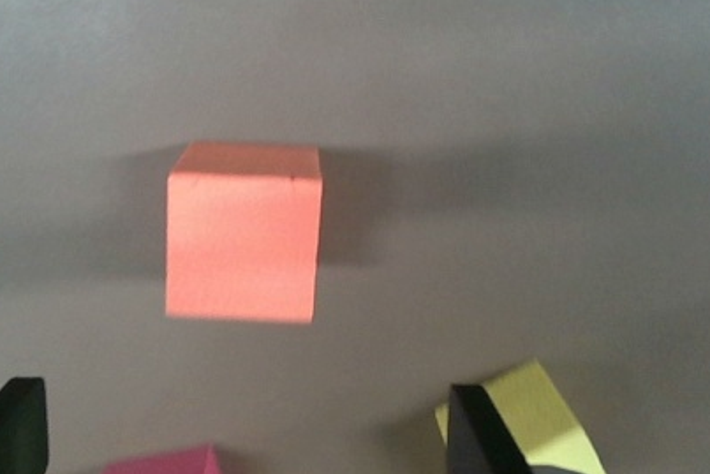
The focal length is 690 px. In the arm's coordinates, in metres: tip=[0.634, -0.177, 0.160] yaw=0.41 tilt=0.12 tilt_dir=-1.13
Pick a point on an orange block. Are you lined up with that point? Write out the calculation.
Orange block: pixel (244, 231)
Where the gripper would land: (263, 260)
Gap right in the image ≈ -0.007 m
Gap up in the image ≈ 0.013 m
Image right, in the arm's axes = (cos(yaw), sin(yaw)) = (cos(0.41), sin(0.41)) = (0.917, 0.399)
Image up, in the arm's axes = (-sin(yaw), cos(yaw)) = (-0.399, 0.917)
Move = gap right * image right + gap up * image up = -0.007 * (0.917, 0.399) + 0.013 * (-0.399, 0.917) = (-0.012, 0.009) m
Target = tip + move = (0.634, -0.177) + (-0.012, 0.009) = (0.622, -0.168) m
Distance to move = sqrt((-0.012)^2 + 0.009^2) = 0.015 m
Lined up (within 0.02 m)? 0.015 < 0.02, so yes
